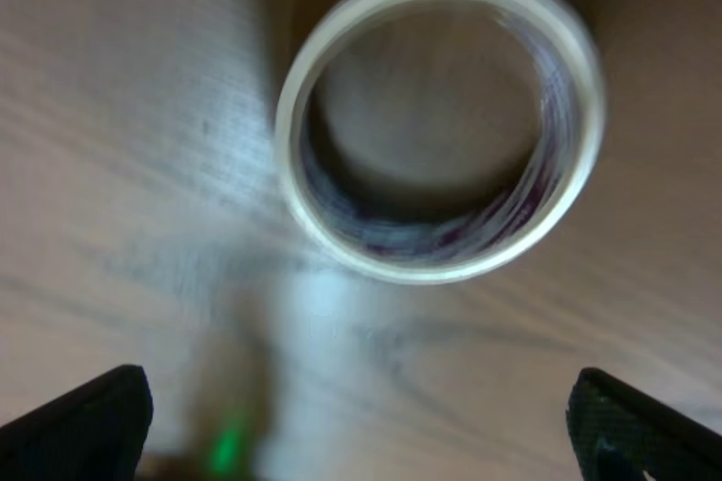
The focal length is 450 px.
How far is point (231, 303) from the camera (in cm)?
18.7
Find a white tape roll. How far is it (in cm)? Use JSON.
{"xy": [405, 253], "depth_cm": 15.1}
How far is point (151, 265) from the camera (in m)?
0.18
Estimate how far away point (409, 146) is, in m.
0.15
